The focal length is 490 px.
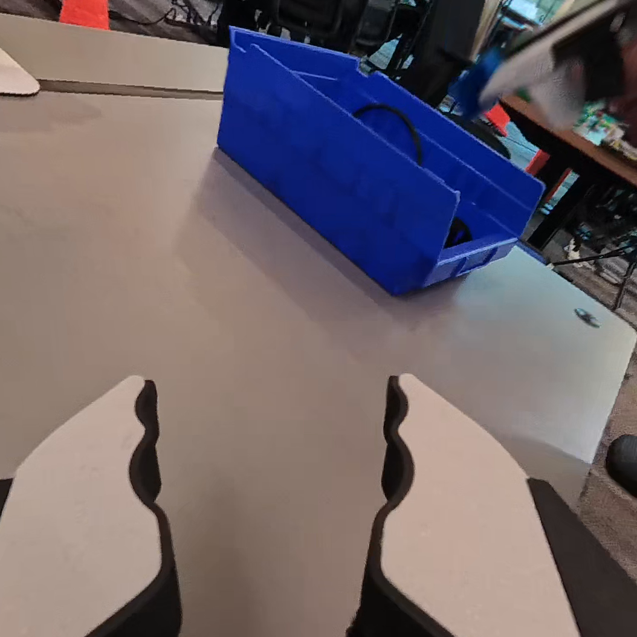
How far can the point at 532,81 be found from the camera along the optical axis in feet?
1.31

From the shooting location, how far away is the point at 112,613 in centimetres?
5.7

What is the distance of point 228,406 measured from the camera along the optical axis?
0.27 m

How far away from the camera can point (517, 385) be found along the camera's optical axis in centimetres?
43.5

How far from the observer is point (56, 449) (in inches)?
3.50

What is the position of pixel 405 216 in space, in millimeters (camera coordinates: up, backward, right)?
(76, -434, 68)

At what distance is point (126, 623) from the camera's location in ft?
0.18

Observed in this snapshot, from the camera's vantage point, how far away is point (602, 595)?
6.6 centimetres

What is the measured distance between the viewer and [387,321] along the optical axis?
426 millimetres

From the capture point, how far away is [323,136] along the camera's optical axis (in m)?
0.47

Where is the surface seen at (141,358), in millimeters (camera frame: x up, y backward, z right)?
(-25, -274, -104)
